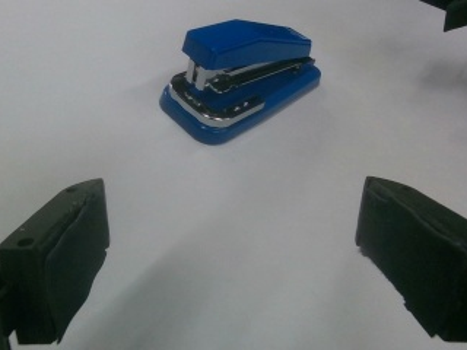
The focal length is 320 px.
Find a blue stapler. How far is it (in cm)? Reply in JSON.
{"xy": [251, 70], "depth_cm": 21.1}
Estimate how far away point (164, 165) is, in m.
0.181
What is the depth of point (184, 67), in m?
0.249
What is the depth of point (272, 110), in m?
0.222
